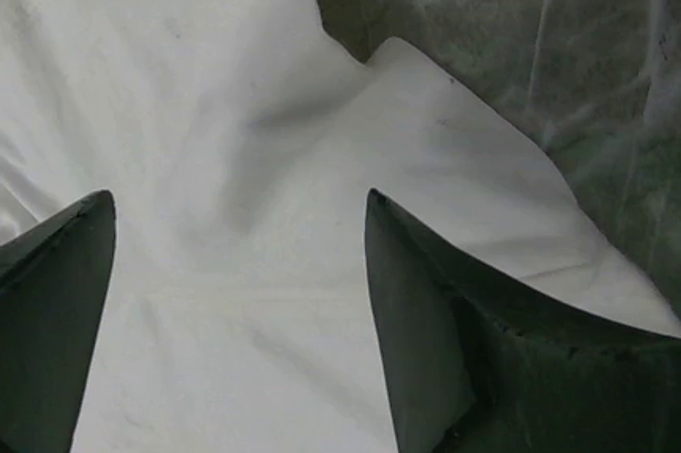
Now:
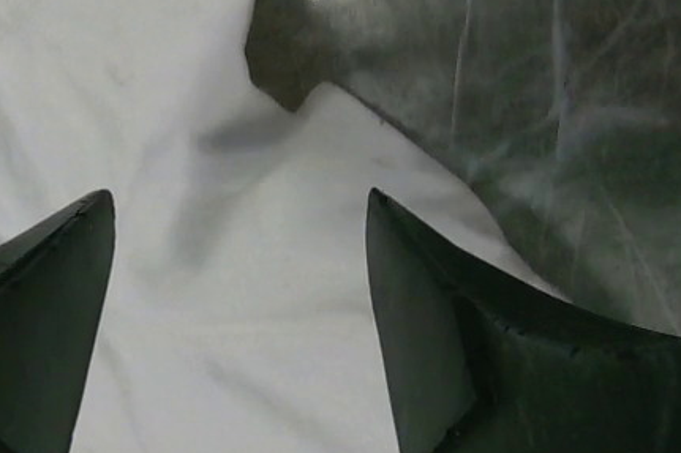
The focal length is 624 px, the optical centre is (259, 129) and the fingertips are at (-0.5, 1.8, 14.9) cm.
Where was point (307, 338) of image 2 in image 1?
[356, 306]
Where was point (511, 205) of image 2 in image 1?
[589, 173]
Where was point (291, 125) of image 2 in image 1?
[356, 82]
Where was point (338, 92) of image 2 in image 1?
[408, 48]
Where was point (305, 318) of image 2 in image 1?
[354, 285]
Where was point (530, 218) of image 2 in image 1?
[609, 187]
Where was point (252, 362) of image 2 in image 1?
[296, 329]
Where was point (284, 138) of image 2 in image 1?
[348, 95]
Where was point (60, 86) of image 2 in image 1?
[116, 37]
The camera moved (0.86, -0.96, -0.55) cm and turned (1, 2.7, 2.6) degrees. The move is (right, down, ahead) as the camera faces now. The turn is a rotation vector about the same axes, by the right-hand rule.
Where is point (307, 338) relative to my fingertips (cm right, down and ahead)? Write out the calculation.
Same point in image 1: (356, 306)
Lens distortion: small
Without the rotation = (356, 306) rotated by (-1, -2.7, -2.6) degrees = (335, 313)
Parallax in x = 335 − 307 = 28 px
Pixels from centre = 335 − 259 = 76 px
Depth = (focal length × move right − pixels from centre × move ahead) ÷ parallax = (624 × 0.86 − 76 × (-0.55)) ÷ 28 = (536.64 − (-41.8)) ÷ 28 = 578.44 ÷ 28 = 20.7 cm
Right of the camera = (x − centre x) × depth ÷ focal length = (307 − 259) × 20.7 ÷ 624 = 1.6 cm
Down from the camera = (y − centre y) × depth ÷ focal length = (338 − 129) × 20.7 ÷ 624 = 6.9 cm
Offset = (right, down, depth) − fingertips = (1.6, 6.9, 20.7) − (-0.5, 1.8, 14.9) = (2.1, 5.1, 5.8) cm
Would closing now pinch that exact spot? no
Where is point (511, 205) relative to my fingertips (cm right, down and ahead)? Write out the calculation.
Same point in image 1: (589, 173)
Lens distortion: small
Without the rotation = (589, 173) rotated by (-1, -2.7, -2.6) degrees = (554, 169)
Parallax in x = 554 − 511 = 43 px
Pixels from centre = 554 − 259 = 295 px
Depth = (focal length × move right − pixels from centre × move ahead) ÷ parallax = (624 × 0.86 − 295 × (-0.55)) ÷ 43 = (536.64 − (-162.25)) ÷ 43 = 698.89 ÷ 43 = 16.3 cm
Right of the camera = (x − centre x) × depth ÷ focal length = (511 − 259) × 16.3 ÷ 624 = 6.6 cm
Down from the camera = (y − centre y) × depth ÷ focal length = (205 − 129) × 16.3 ÷ 624 = 2.0 cm
Offset = (right, down, depth) − fingertips = (6.6, 2.0, 16.3) − (-0.5, 1.8, 14.9) = (7.1, 0.2, 1.4) cm
Would closing now pinch that exact spot? no
